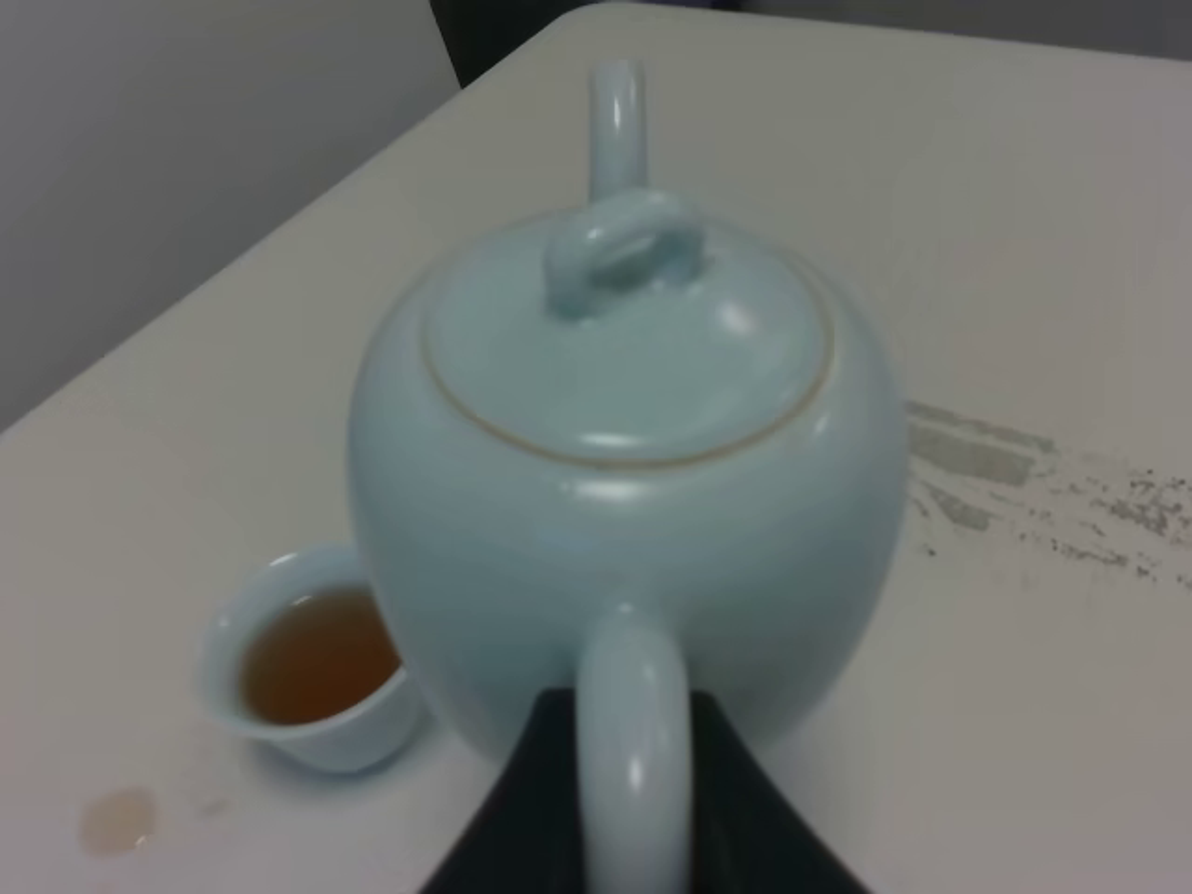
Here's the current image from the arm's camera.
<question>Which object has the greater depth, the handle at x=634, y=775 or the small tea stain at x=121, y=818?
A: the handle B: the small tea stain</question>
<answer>B: the small tea stain</answer>
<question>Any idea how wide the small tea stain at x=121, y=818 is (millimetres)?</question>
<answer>20mm</answer>
